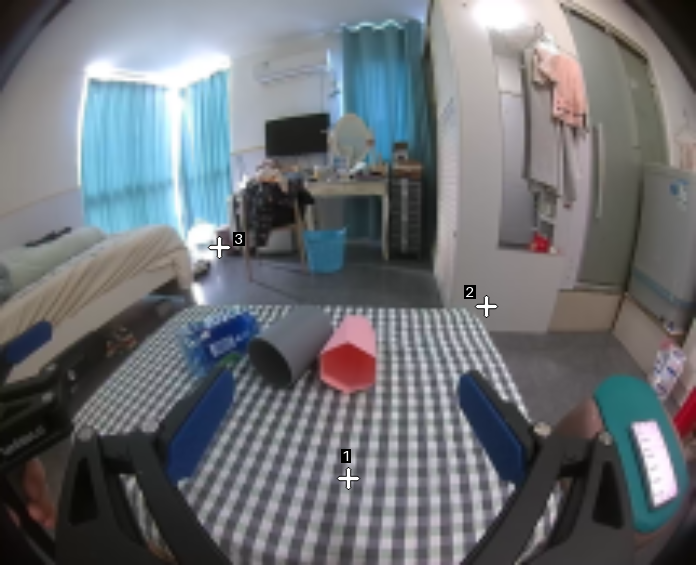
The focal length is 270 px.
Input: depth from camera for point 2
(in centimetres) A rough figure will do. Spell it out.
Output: one hundred twenty centimetres
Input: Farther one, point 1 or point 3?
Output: point 3
